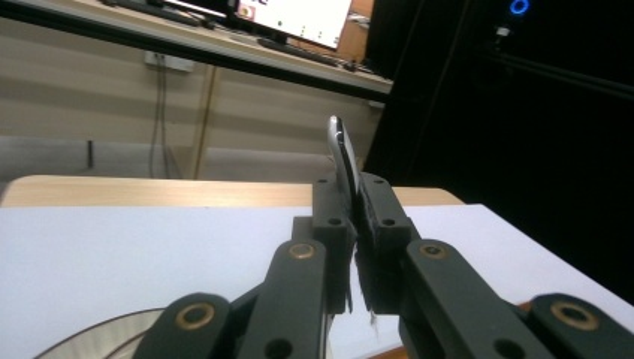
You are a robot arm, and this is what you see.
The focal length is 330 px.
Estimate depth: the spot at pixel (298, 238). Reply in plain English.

8 centimetres from the camera.

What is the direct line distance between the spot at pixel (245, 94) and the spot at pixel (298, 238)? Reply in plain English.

About 143 centimetres, straight-line.

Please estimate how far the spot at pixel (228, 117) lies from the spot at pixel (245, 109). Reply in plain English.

Around 9 centimetres, point to point.

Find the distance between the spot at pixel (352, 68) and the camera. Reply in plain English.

Maybe 175 centimetres.

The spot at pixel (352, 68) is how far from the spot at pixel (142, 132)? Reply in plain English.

About 108 centimetres.

